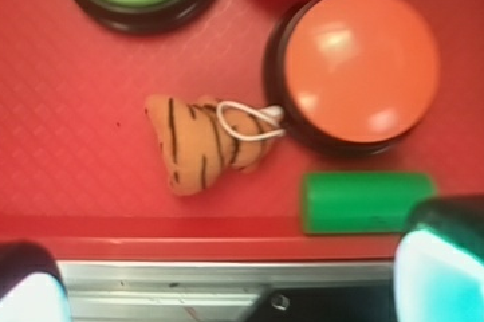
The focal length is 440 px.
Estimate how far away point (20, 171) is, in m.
0.225
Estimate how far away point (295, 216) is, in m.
0.228
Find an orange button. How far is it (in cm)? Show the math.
Pixel: (362, 52)
Endpoints: (284, 65), (437, 65)
Apparent span = 437 - 284 = 153 px
Physical span: about 7.2 cm
Distance from the camera = focal length * physical span / apparent span = 440 * 7.2 / 153 = 20.7 cm
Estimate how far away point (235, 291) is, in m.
0.220
